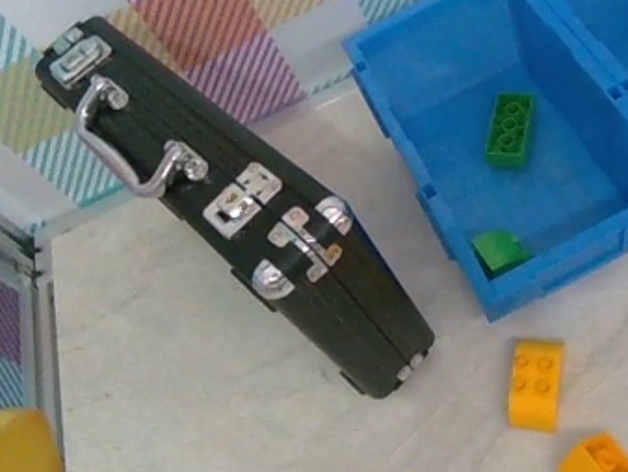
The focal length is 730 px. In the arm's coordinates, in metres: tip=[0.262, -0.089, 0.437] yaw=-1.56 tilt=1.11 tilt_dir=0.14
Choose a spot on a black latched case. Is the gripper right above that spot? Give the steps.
Black latched case: pixel (287, 235)
Where the gripper would land: below the picture
Gap right in the picture: about -0.119 m
Gap up in the picture: about 0.168 m
Picture right, in the arm's axes = (cos(yaw), sin(yaw)) = (cos(-1.56), sin(-1.56)) = (0.011, -1.000)
Picture up, in the arm's axes = (-sin(yaw), cos(yaw)) = (1.000, 0.011)
Move = gap right * picture right + gap up * picture up = -0.119 * (0.011, -1.000) + 0.168 * (1.000, 0.011) = (0.167, 0.121) m
Target = tip + move = (0.262, -0.089) + (0.167, 0.121) = (0.429, 0.032) m
Distance to move = sqrt(0.167^2 + 0.121^2) = 0.206 m
Lined up (within 0.02 m)? 0.206 >= 0.02, so no
